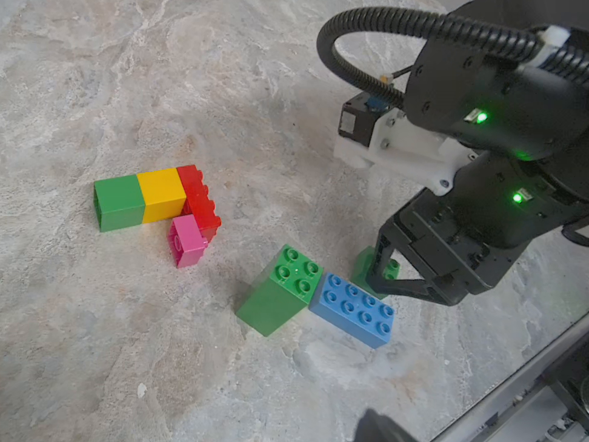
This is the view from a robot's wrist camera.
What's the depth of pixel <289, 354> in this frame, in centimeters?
34.4 centimeters
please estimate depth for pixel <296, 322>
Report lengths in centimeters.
36.0 centimeters
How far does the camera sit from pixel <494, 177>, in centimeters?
30.1 centimeters
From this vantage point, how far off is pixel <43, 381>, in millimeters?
253 millimeters
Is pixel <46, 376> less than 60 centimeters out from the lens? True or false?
true
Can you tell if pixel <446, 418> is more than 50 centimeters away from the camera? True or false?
false
